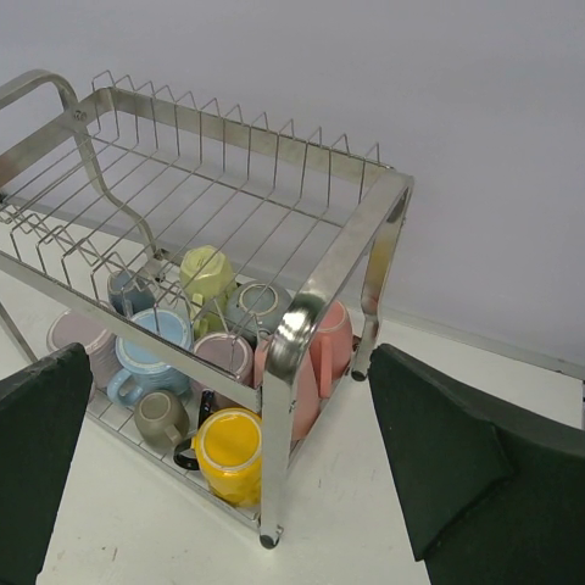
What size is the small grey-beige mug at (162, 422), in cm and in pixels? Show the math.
True size ≈ 7.2 cm
Edge pixels: (148, 393), (174, 446)
Size in the image = √((174 − 148)² + (446 − 393)²) = 59 px
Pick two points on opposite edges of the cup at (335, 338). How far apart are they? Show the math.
True size ≈ 9.3 cm
Edge pixels: (318, 383), (346, 311)
Size in the image = √((346 − 318)² + (383 − 311)²) = 77 px
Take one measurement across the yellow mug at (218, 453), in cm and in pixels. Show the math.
True size ≈ 9.4 cm
Edge pixels: (218, 411), (218, 496)
Size in the image = 496 − 411 = 85 px
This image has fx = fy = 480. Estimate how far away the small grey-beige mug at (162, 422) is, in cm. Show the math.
Depth = focal length × true size ÷ size in the image = 480 × 7.2 ÷ 59 = 58.6 cm
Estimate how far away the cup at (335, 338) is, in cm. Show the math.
Depth = focal length × true size ÷ size in the image = 480 × 9.3 ÷ 77 = 58.0 cm
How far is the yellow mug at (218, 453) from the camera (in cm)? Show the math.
Depth = focal length × true size ÷ size in the image = 480 × 9.4 ÷ 85 = 53.1 cm
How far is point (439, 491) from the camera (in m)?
0.099
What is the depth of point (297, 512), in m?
0.583
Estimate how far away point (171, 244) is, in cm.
92.0
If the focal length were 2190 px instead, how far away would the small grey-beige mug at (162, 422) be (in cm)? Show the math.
Depth = focal length × true size ÷ size in the image = 2190 × 7.2 ÷ 59 = 267.3 cm
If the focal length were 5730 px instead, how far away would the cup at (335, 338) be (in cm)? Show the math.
Depth = focal length × true size ÷ size in the image = 5730 × 9.3 ÷ 77 = 692.1 cm
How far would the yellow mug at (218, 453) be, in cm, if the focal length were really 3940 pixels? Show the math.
Depth = focal length × true size ÷ size in the image = 3940 × 9.4 ÷ 85 = 435.7 cm
